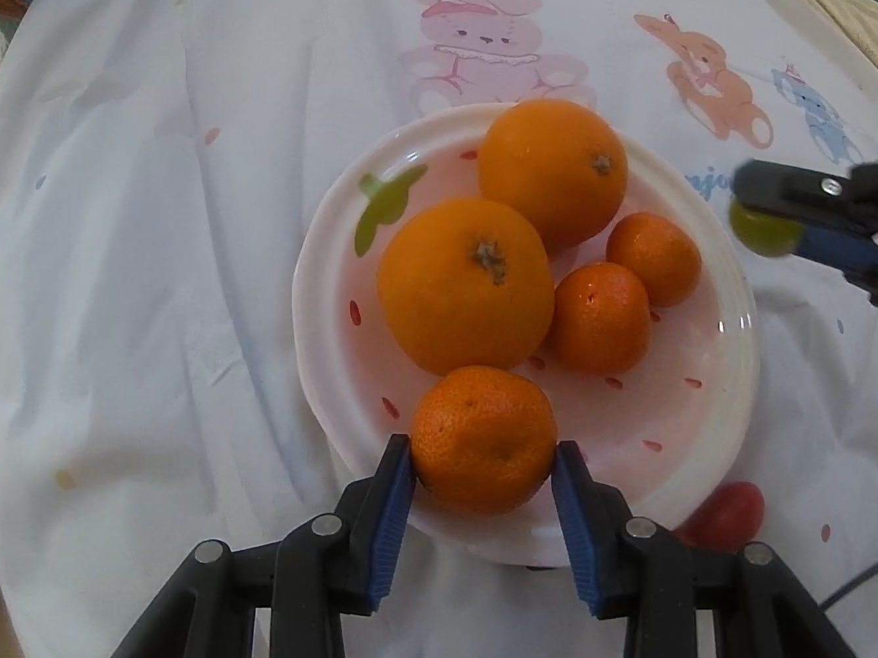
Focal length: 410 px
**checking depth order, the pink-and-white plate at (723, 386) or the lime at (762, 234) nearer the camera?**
The lime.

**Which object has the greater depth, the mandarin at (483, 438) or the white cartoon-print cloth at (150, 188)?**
The white cartoon-print cloth.

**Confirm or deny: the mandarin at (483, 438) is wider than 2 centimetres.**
Yes.

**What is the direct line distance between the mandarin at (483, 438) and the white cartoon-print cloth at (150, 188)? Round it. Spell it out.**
Eighteen centimetres.

